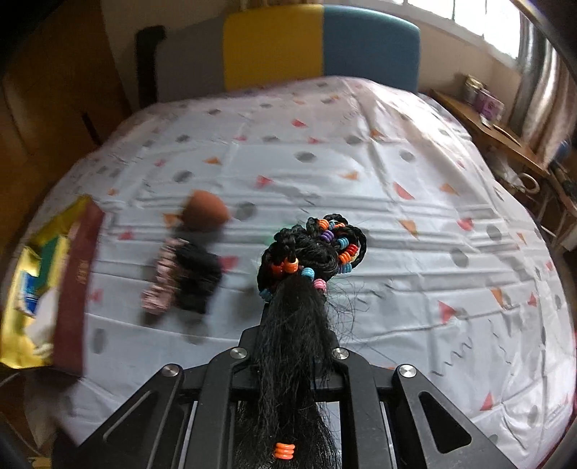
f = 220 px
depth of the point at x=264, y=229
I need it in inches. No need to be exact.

The depth of the point at x=264, y=229 is 10 inches.

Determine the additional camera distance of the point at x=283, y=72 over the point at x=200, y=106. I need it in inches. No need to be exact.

Relative to the camera, the point at x=283, y=72 is deeper than the point at x=200, y=106 by 6 inches.

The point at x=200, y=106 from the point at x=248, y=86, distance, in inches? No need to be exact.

From the point at x=200, y=106 to the point at x=248, y=86 it is 13 inches.

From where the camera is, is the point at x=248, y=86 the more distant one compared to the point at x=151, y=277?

yes

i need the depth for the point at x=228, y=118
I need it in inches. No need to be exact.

Along the camera's viewing axis, the point at x=228, y=118 is 18 inches out.

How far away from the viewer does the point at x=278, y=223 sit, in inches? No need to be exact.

Looking through the camera, the point at x=278, y=223 is about 10 inches away.

